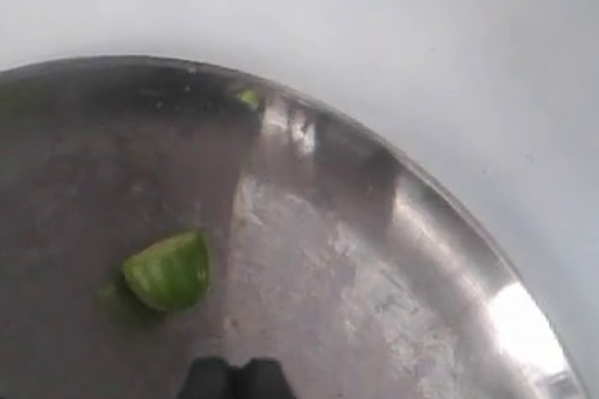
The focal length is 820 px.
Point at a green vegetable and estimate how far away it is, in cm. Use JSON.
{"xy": [168, 275], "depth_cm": 20.9}
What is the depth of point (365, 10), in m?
0.316
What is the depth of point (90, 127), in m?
0.229
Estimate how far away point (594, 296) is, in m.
0.306
